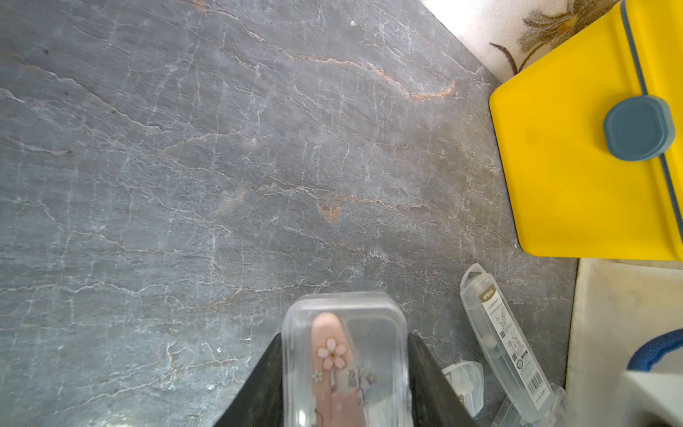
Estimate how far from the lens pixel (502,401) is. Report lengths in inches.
9.7
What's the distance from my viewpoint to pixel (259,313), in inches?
6.6
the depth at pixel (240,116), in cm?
18.0
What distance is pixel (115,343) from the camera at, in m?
0.135
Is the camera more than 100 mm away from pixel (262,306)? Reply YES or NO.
YES
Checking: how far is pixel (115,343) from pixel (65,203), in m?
0.080
